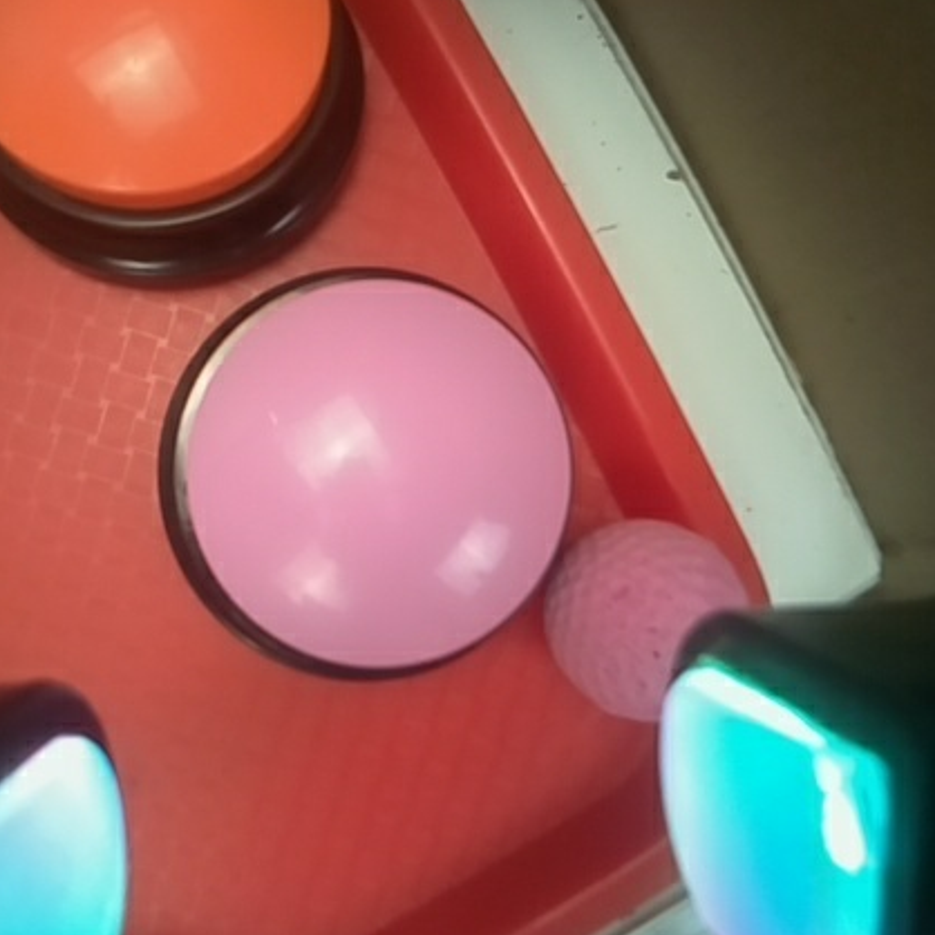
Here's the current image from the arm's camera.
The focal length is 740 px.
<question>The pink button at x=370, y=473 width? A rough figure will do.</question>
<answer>7 cm</answer>
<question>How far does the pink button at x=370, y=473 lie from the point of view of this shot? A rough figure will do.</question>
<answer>13 cm</answer>
